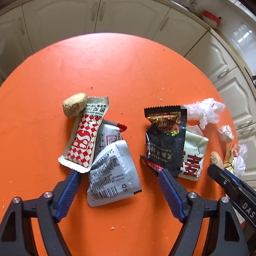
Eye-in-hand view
Is the surface at 71,62 located more distant from the camera compared to the grey barcode wrapper seen at 113,175?
yes
Distance of the surface at 71,62 relative to the red-checked wrapper seen at 84,138?
14.1 cm
In this picture, how far from the camera is the red-checked wrapper seen at 84,138?
12.1 cm
depth from camera for the surface at 98,167
11.4 cm
What's the z-distance of the surface at 105,31 from the camera?
70.1 cm
Can you tell me which is farther away, the surface at 217,138 or the surface at 55,157?
the surface at 217,138
For this image, determine the depth of the surface at 101,107.
12.9 cm
